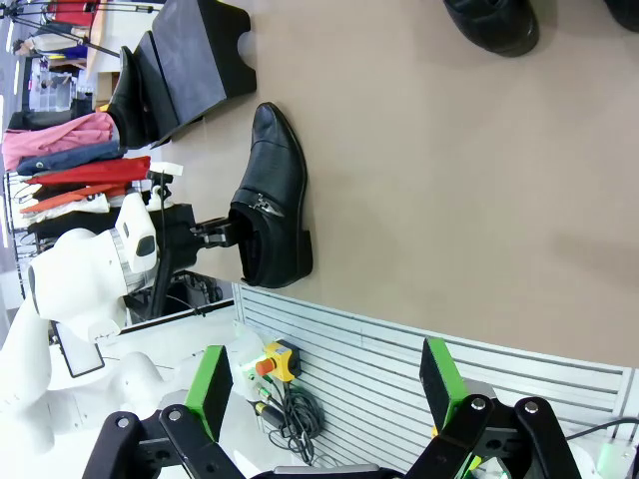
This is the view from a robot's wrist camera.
How far back is the point at x=273, y=314 relative to the point at x=565, y=327, as seen by the camera? Answer: 647 mm.
Give the depth of the stand @ x=195, y=56 relative to the camera. Answer: 542 mm.
Can you tell how far the point at x=80, y=133 is from the camera? Answer: 1664 mm.
closest to cam between the point at x=457, y=125 and the point at x=605, y=57? Answer: The point at x=605, y=57.
